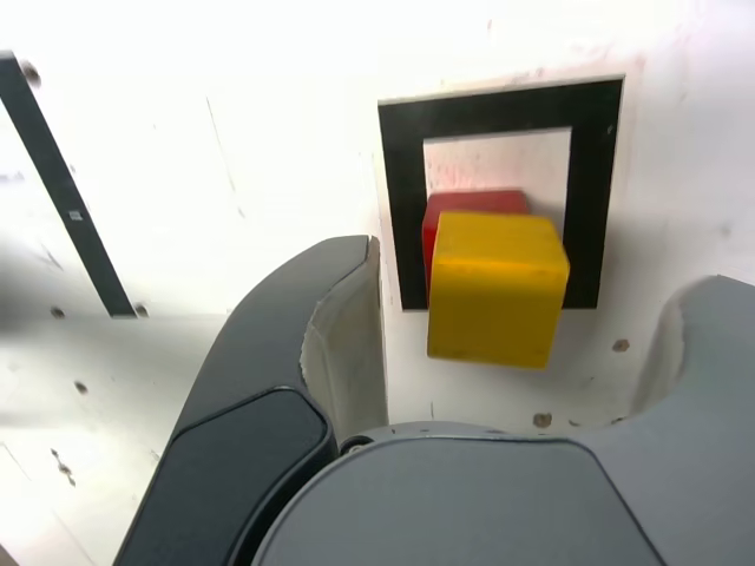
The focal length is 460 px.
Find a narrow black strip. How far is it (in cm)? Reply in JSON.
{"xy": [63, 188], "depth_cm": 24.9}
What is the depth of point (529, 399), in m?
0.26
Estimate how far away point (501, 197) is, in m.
0.20
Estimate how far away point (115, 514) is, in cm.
41.8
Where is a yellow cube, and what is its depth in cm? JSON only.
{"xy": [494, 287], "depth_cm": 14.3}
